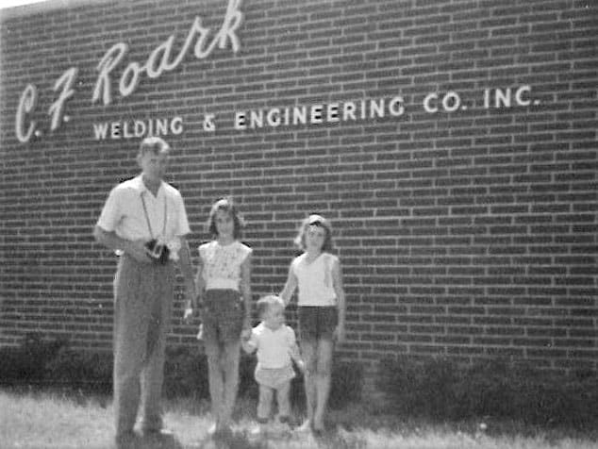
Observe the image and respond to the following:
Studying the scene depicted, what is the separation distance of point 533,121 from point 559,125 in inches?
8.5

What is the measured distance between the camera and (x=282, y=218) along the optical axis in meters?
9.26

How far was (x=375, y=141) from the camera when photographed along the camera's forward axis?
8820mm

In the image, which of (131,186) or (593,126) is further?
(593,126)

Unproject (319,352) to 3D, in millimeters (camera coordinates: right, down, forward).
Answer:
(146, 921, 7320)

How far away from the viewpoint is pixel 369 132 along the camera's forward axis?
8.86 meters

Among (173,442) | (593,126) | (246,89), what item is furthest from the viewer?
(246,89)

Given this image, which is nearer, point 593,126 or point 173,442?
point 173,442

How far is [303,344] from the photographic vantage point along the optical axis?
7.44 metres

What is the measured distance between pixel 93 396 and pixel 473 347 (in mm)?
3342

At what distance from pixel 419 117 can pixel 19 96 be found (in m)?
4.80

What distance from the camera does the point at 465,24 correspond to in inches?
332

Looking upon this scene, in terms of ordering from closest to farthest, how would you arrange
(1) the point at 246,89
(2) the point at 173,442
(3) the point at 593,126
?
(2) the point at 173,442 < (3) the point at 593,126 < (1) the point at 246,89

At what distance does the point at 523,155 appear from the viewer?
8.12 m

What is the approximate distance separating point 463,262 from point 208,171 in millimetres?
2752

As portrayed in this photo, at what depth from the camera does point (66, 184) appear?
35.0ft

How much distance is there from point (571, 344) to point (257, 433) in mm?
2605

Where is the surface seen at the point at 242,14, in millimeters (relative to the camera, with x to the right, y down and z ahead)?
(-528, -1973, 9555)

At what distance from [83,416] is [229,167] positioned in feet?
9.42

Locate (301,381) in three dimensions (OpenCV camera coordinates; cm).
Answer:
(2, 131, 848)

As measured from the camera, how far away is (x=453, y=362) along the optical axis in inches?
318

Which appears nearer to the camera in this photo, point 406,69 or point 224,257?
point 224,257

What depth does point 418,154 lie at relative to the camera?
8.60 m
